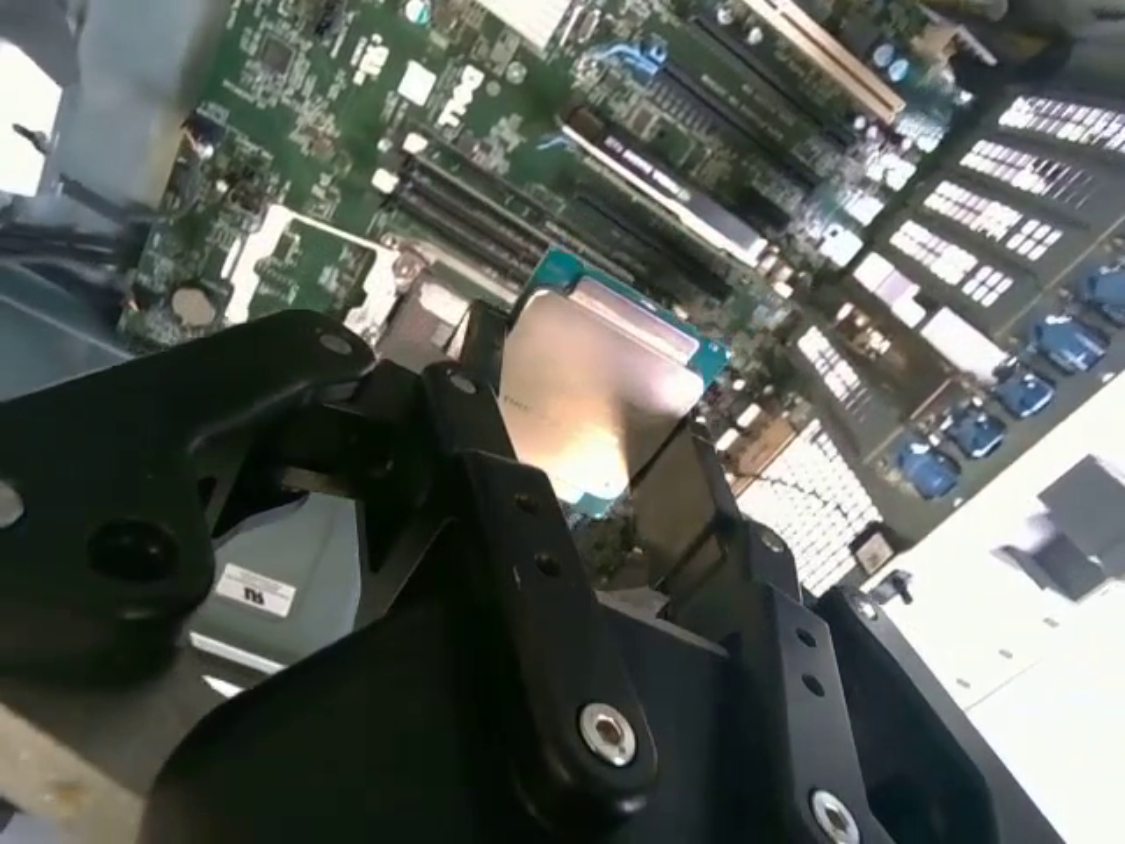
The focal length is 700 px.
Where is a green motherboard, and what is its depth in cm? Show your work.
Pixel: (482, 115)
Opposite edges: (173, 173), (862, 173)
Size in pixels = 862 - 173 = 689 px
Physical size ~ 30.9 cm
Depth = focal length * physical size / size in pixels = 700 * 30.9 / 689 = 31.4 cm
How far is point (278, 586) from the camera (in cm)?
29.7
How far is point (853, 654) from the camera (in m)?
0.105
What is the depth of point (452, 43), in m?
0.283
